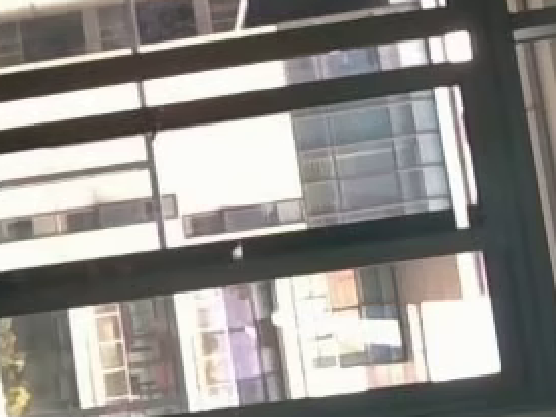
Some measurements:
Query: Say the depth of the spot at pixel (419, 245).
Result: The depth is 300.1 cm.
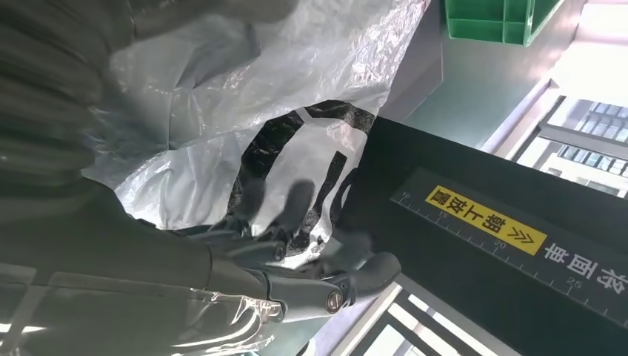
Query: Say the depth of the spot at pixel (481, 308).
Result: The depth is 19.1 cm.
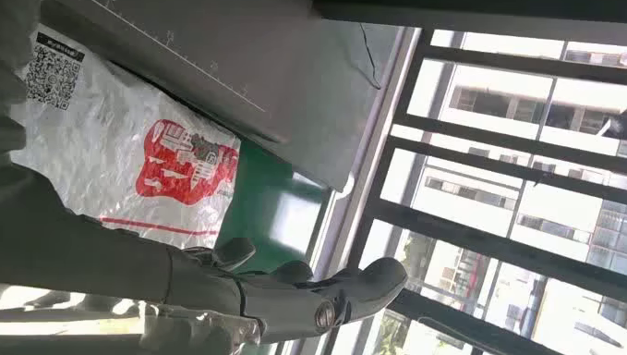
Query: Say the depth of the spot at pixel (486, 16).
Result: The depth is 31.6 cm.
